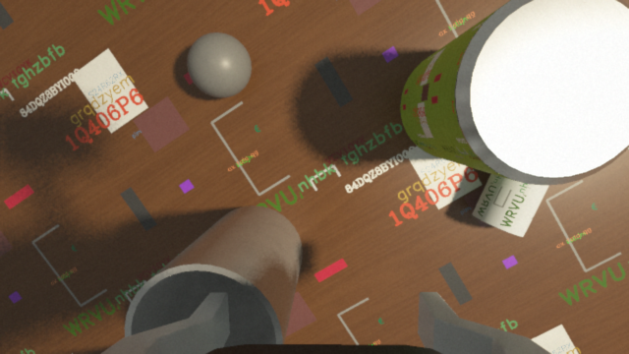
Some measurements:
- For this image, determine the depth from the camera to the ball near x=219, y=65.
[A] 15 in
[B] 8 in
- B
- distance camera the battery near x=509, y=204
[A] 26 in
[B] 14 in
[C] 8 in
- C
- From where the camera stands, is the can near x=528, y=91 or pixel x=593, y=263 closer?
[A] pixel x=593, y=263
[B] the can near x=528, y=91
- B
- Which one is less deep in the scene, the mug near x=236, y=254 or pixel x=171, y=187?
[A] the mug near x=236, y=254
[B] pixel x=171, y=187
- A
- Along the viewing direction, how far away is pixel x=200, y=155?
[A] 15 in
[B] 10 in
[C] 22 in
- B
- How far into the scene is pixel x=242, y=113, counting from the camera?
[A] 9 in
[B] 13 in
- A
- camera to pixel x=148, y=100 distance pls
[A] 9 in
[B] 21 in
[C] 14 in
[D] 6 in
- A
